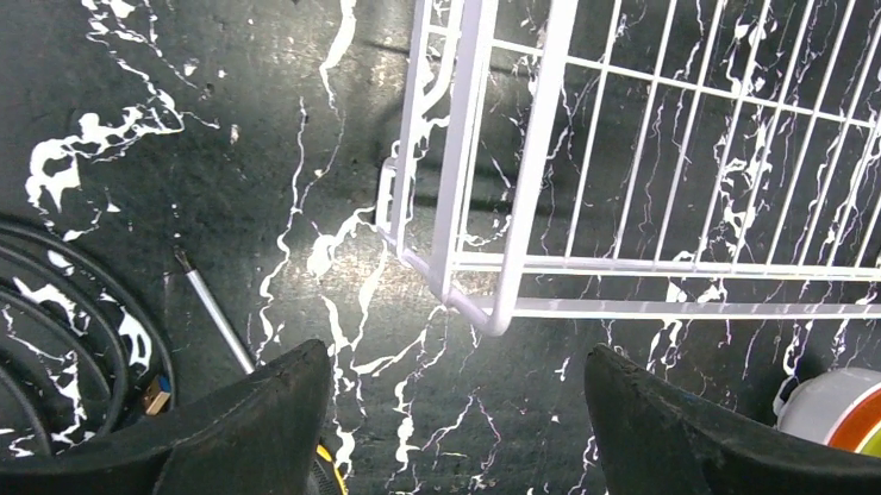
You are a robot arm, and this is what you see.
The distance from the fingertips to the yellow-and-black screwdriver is 5.9 inches.
